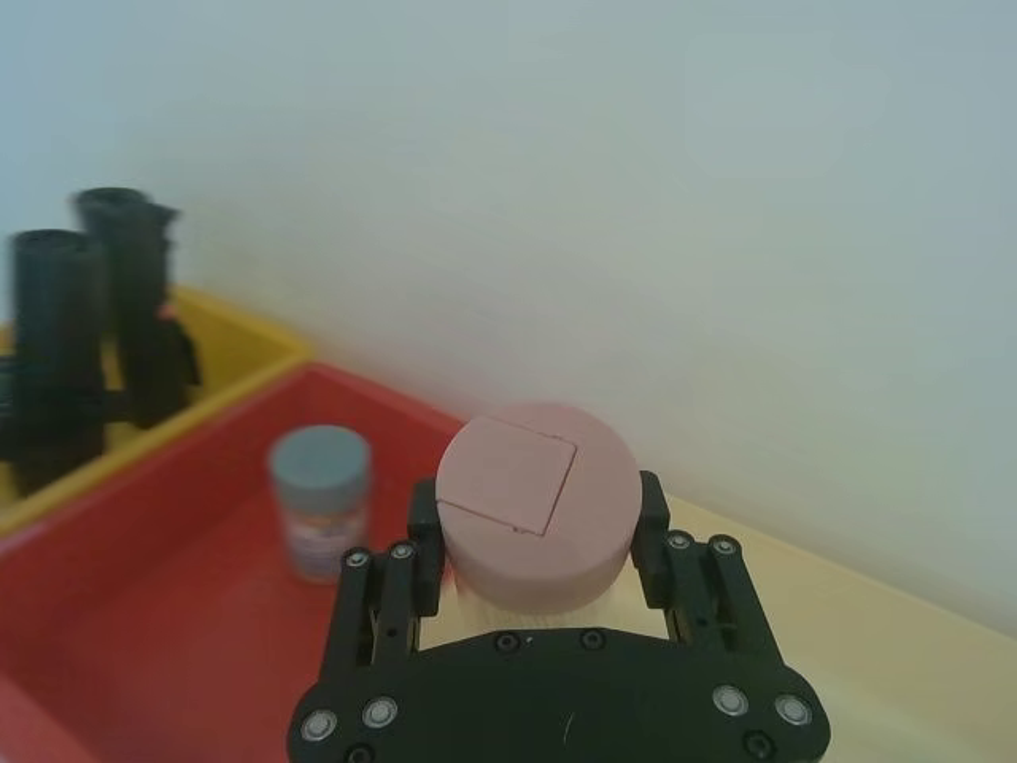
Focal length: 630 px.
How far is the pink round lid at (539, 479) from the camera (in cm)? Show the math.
Physical size ≈ 5.3 cm
Opposite edges: (539, 404), (539, 612)
Size in pixels = 612 - 404 = 208 px
Depth = focal length * physical size / size in pixels = 630 * 5.3 / 208 = 16.1 cm
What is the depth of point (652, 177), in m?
0.297
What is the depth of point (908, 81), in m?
0.232
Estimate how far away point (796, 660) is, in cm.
32.2
